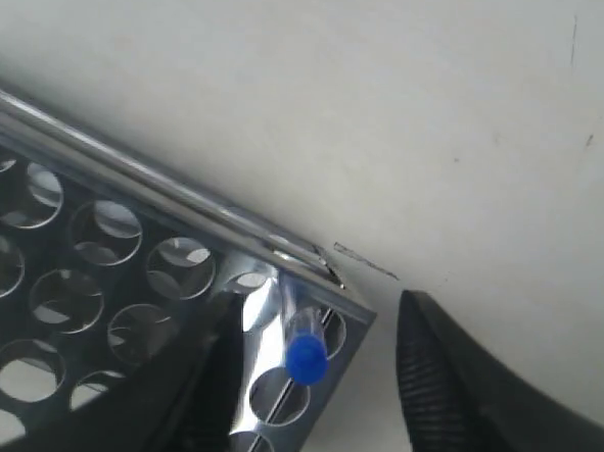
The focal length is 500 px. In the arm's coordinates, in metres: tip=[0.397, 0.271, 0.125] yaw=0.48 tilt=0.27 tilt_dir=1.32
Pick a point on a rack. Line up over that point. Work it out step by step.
Rack: at (124, 265)
Where the gripper would land: (291, 255)
Offset right in the image ≈ -0.054 m
Offset up in the image ≈ 0.000 m
Image right, in the arm's axes = (cos(yaw), sin(yaw)) = (cos(0.48), sin(0.48)) = (0.887, 0.462)
Image up, in the arm's axes = (-sin(yaw), cos(yaw)) = (-0.462, 0.887)
Move = offset right * image right + offset up * image up = -0.054 * (0.887, 0.462) + 0.000 * (-0.462, 0.887) = (-0.048, -0.025) m
Goal = tip + move = (0.397, 0.271) + (-0.048, -0.025) = (0.349, 0.246) m
Length of the move = sqrt((-0.048)^2 + (-0.025)^2) = 0.054 m
Already lined up (within 0.02 m)? 0.054 >= 0.02, so no
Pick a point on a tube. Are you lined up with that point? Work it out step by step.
Tube: at (304, 349)
Where the gripper would land: (291, 255)
Offset right in the image ≈ 0.000 m
Offset up in the image ≈ -0.018 m
Image right, in the arm's axes = (cos(yaw), sin(yaw)) = (cos(0.48), sin(0.48)) = (0.887, 0.462)
Image up, in the arm's axes = (-sin(yaw), cos(yaw)) = (-0.462, 0.887)
Move = offset right * image right + offset up * image up = 0.000 * (0.887, 0.462) + (-0.018) * (-0.462, 0.887) = (0.008, -0.016) m
Goal = tip + move = (0.397, 0.271) + (0.008, -0.016) = (0.405, 0.255) m
Length of the move = sqrt(0.008^2 + (-0.016)^2) = 0.018 m
Lined up (within 0.02 m)? 0.018 < 0.02, so yes
